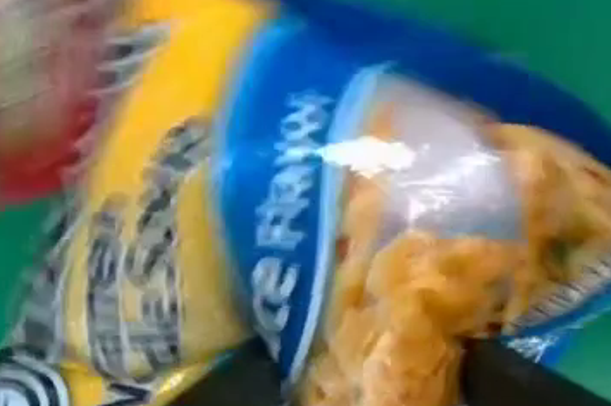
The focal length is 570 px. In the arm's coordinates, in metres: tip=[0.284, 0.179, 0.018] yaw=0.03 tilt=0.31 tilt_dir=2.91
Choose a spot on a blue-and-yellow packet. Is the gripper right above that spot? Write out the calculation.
Blue-and-yellow packet: at (353, 258)
Spot straight below the gripper: (386, 367)
Offset right in the picture ≈ -0.004 m
Offset up in the picture ≈ 0.023 m
Picture right, in the arm's axes = (cos(yaw), sin(yaw)) = (cos(0.03), sin(0.03)) = (1.000, 0.030)
Picture up, in the arm's axes = (-sin(yaw), cos(yaw)) = (-0.030, 1.000)
Move = offset right * picture right + offset up * picture up = -0.004 * (1.000, 0.030) + 0.023 * (-0.030, 1.000) = (-0.005, 0.023) m
Goal = tip + move = (0.284, 0.179) + (-0.005, 0.023) = (0.279, 0.202) m
Length of the move = sqrt((-0.005)^2 + 0.023^2) = 0.024 m
Lined up (within 0.02 m)? 0.024 >= 0.02, so no
